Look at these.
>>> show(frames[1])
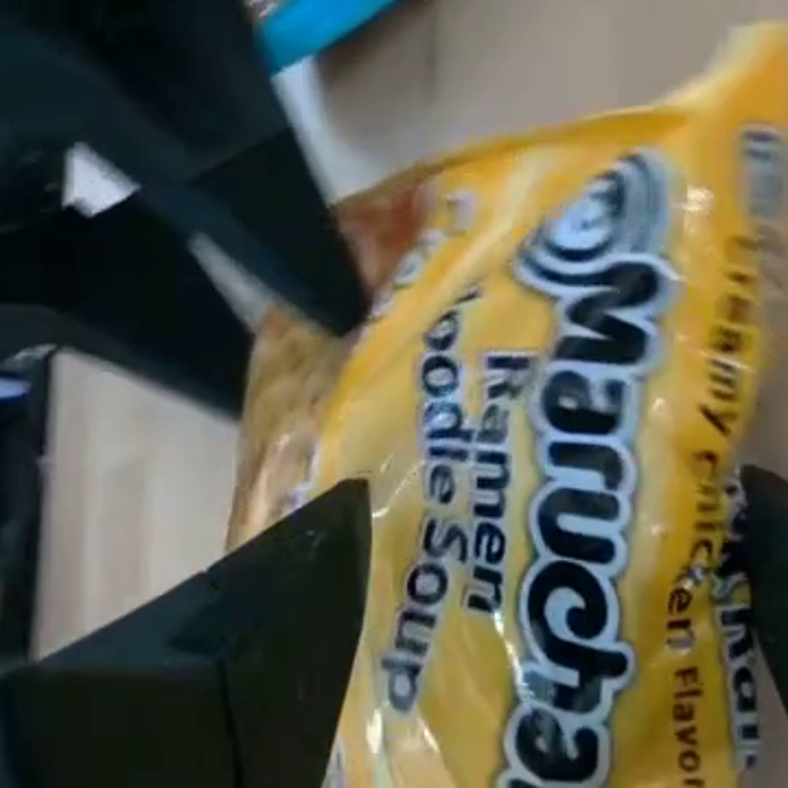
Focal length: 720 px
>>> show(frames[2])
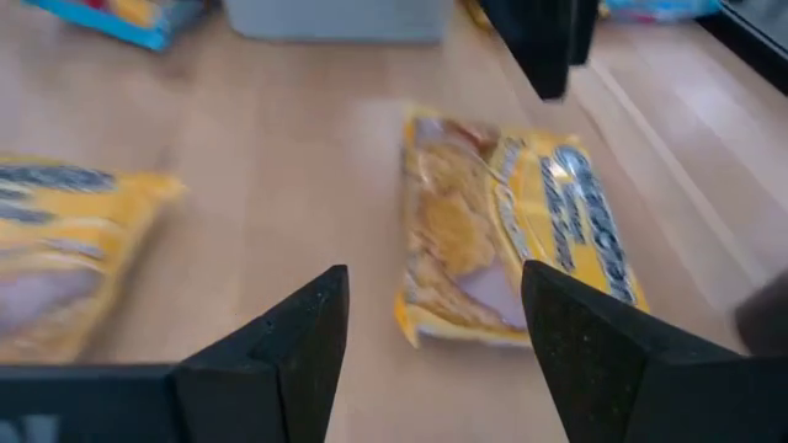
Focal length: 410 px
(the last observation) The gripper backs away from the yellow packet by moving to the right.
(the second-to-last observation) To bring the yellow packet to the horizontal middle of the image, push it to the left.
